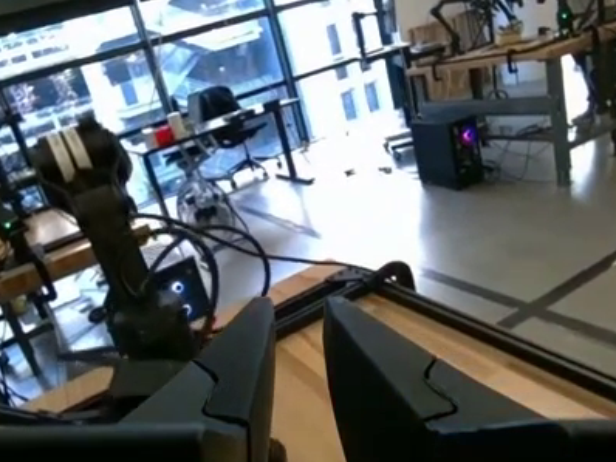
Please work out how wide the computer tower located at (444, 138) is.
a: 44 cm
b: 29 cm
a

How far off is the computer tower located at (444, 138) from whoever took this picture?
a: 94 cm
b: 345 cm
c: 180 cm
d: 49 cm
b

